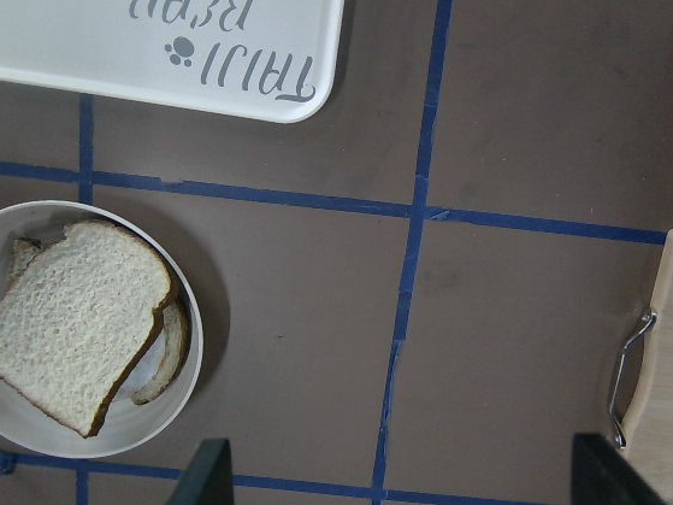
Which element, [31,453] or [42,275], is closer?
[42,275]

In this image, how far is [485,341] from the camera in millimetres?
435

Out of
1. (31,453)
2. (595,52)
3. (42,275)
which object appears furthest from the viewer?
(31,453)

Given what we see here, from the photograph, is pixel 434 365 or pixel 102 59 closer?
pixel 102 59

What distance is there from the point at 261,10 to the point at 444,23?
127 millimetres

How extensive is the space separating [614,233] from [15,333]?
45.3cm

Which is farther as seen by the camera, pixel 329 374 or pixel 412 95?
pixel 329 374

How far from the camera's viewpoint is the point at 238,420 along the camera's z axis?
0.460m

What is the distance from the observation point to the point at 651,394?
0.423m

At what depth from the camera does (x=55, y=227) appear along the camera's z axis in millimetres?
432

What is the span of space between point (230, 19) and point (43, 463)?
0.390 meters

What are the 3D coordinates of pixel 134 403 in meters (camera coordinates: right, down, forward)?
(-0.159, 0.118, 0.447)

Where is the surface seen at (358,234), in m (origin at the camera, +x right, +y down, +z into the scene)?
(0.016, -0.014, 0.419)

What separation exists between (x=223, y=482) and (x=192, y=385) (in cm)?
30.1

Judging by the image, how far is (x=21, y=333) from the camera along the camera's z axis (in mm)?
420

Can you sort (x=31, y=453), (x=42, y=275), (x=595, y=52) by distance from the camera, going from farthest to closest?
(x=31, y=453) → (x=42, y=275) → (x=595, y=52)

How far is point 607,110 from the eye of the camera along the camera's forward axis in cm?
39.1

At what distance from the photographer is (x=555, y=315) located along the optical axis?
1.403 ft

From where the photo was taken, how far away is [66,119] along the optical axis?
409mm

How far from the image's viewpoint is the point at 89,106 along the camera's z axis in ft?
1.331

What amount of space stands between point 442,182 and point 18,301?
325 mm

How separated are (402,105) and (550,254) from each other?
15.9cm

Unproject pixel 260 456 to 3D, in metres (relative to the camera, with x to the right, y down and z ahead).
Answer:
(-0.063, 0.168, 0.466)
